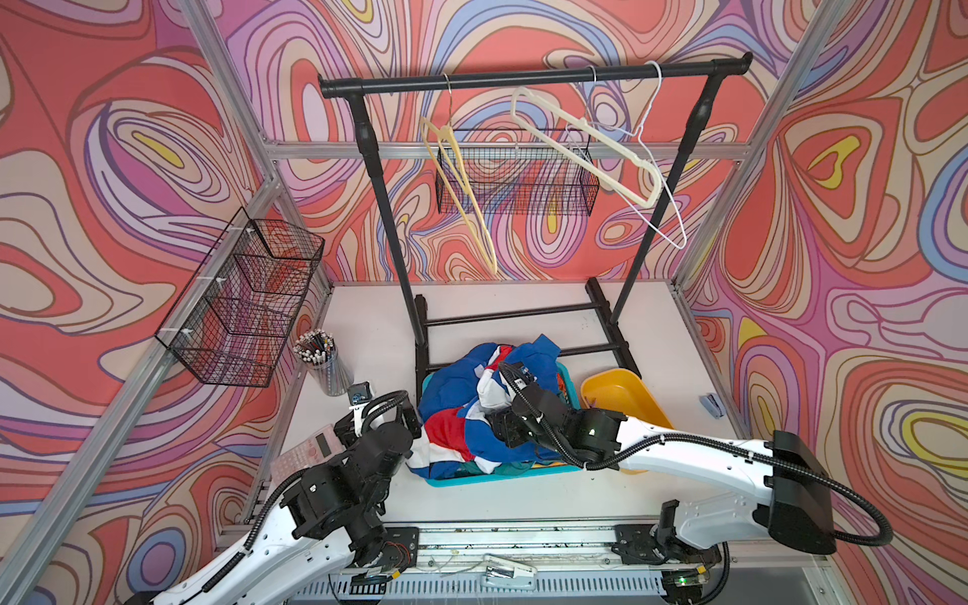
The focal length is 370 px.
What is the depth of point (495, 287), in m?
1.25
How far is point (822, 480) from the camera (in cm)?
39.7
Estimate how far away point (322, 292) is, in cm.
125.1
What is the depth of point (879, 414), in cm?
62.6
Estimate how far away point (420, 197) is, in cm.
103.3
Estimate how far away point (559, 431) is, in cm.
55.9
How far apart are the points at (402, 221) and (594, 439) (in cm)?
83.1
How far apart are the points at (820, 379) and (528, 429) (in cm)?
61.5
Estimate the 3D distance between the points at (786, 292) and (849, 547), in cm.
50.5
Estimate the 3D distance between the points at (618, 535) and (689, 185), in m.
0.89
